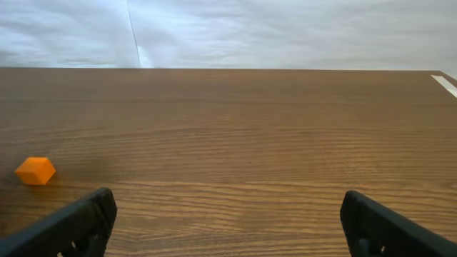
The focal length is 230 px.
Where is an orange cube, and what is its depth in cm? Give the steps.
Position in the image: (35, 170)
Edges: (24, 183), (48, 158)
Span in pixels = √((48 - 24)² + (183 - 158)²) = 35 px
Physical span ≈ 4.3 cm
Distance from the camera = focal length · physical span / span in pixels = 230 · 4.3 / 35 = 28.3 cm
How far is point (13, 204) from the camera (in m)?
0.285
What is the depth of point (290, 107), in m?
0.466
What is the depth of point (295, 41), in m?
0.571
